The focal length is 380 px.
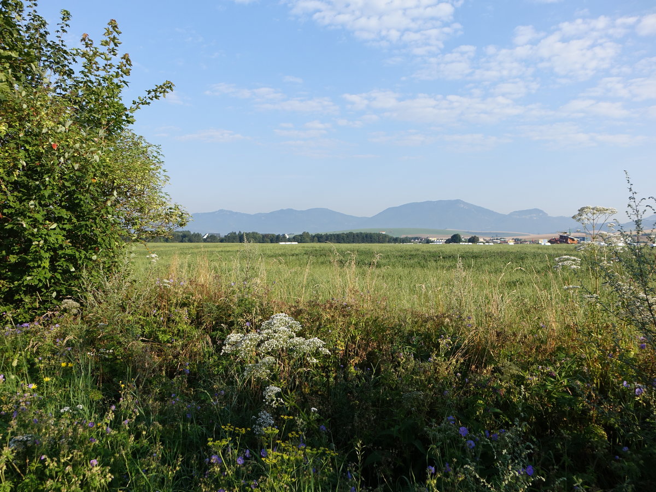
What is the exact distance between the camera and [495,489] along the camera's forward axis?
7.00ft

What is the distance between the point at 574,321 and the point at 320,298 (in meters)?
3.66

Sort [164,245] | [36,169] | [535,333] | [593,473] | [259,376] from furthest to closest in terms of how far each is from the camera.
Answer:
[164,245]
[36,169]
[535,333]
[259,376]
[593,473]

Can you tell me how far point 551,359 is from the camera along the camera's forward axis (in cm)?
391

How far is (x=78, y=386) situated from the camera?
384 centimetres

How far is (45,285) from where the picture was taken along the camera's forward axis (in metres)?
5.64

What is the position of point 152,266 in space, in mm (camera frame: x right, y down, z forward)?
(-3397, 396, 7355)

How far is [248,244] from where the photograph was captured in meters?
7.03

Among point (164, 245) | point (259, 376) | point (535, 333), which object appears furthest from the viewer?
point (164, 245)

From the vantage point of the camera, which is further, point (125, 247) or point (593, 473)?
point (125, 247)

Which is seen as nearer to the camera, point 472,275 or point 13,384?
point 13,384

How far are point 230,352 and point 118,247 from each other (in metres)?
3.34

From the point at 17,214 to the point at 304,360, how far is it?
177 inches

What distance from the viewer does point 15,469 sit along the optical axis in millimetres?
2555

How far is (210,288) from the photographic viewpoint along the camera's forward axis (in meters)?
6.41

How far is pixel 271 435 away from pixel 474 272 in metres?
11.7

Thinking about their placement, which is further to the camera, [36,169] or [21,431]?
[36,169]

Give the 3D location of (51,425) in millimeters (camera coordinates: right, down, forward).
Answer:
(-1901, 1231, 2617)

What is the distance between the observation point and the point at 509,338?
426cm

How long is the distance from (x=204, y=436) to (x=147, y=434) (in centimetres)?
44

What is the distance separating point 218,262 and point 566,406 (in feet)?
34.1

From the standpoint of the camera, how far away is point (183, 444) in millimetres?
3123

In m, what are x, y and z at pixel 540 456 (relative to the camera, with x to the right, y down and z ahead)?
(1.59, 1.57, 2.84)
